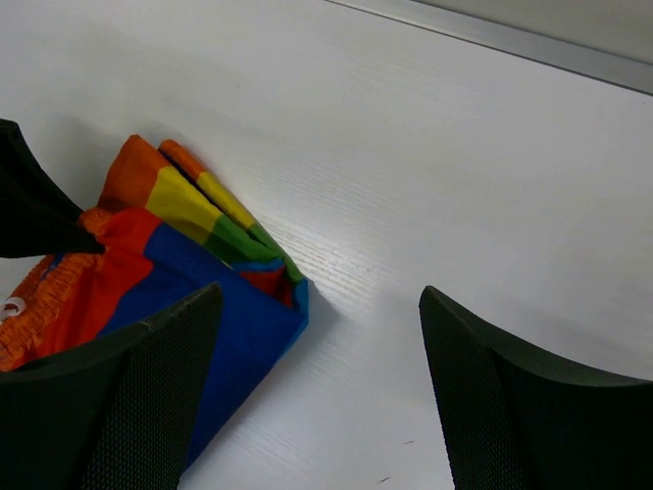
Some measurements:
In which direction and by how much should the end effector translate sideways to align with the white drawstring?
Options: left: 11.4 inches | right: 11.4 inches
left: 11.4 inches
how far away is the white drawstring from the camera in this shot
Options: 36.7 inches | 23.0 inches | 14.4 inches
14.4 inches
